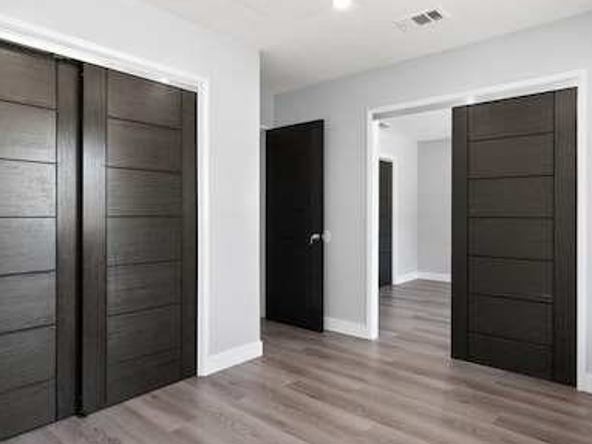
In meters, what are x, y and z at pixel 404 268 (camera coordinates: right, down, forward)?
(1.92, 0.82, 7.59)

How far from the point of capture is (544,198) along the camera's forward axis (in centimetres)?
309

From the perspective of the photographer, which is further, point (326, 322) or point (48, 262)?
point (326, 322)

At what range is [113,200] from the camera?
2660 mm

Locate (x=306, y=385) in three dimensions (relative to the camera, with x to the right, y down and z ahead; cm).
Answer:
(7, 116, 302)

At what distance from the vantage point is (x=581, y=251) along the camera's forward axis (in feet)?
9.65

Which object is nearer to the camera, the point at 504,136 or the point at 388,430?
the point at 388,430

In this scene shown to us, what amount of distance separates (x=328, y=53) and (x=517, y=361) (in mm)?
2924

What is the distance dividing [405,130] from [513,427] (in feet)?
17.0

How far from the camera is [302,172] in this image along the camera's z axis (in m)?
4.50

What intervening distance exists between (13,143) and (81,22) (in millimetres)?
817

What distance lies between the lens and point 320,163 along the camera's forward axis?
4.40 metres

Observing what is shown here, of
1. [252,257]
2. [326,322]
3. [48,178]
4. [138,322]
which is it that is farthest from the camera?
[326,322]

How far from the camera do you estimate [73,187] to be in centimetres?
249

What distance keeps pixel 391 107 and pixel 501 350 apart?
2277mm

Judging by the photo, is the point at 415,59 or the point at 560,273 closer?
the point at 560,273

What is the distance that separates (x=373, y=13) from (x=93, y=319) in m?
2.73

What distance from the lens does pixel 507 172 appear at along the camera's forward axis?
3261 mm

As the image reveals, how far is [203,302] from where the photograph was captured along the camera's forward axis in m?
3.15

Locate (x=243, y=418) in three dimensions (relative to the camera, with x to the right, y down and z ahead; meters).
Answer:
(-0.32, 1.16, 2.54)

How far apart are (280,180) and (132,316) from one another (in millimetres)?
2377

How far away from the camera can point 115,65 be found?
8.69 ft

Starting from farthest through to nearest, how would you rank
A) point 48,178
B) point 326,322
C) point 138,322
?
point 326,322
point 138,322
point 48,178
